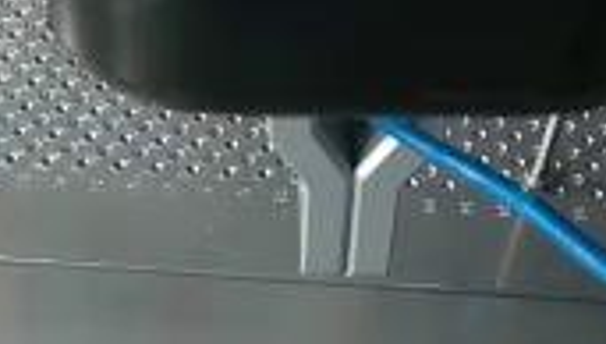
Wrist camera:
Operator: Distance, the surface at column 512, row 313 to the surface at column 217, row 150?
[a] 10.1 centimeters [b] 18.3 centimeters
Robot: [b] 18.3 centimeters
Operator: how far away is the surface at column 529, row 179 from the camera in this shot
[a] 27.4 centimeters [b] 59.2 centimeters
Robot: [b] 59.2 centimeters
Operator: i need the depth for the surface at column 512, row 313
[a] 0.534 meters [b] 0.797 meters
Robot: [a] 0.534 meters
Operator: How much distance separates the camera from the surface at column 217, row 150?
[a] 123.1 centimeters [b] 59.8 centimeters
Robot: [b] 59.8 centimeters
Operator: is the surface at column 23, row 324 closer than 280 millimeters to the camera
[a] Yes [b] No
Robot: [b] No
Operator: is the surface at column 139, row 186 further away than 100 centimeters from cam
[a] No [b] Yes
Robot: [a] No
